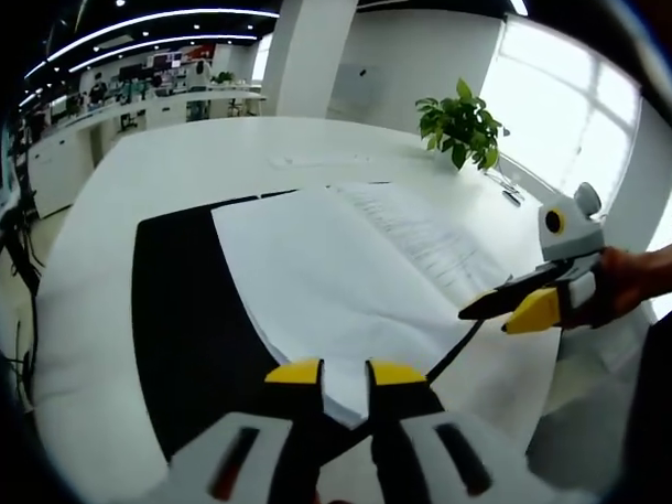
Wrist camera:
1. quick check: the potted plant @ (463, 125) or the spot at pixel (451, 358) closer to cam?
spot at pixel (451, 358)
2. please estimate depth for the spot at pixel (305, 323)
[cm] No need to be exact.
19
3. Find the distance between the spot at pixel (463, 122) and the camera. [cm] No need to be exact.
69
4. Is the spot at pixel (369, 203) less than 54 cm away from where the picture was taken? Answer yes or no.
yes
